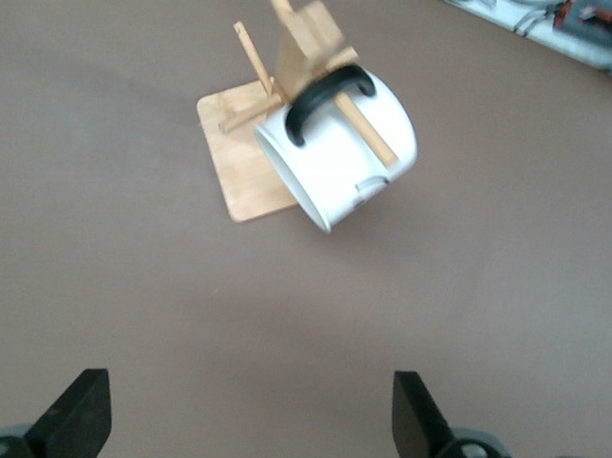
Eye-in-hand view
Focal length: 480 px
forward distance from the fingertips along the gripper's pointing direction to the cup at [348, 161] = 7 inches
the cup at [348, 161] side relative to gripper (left/right) = right
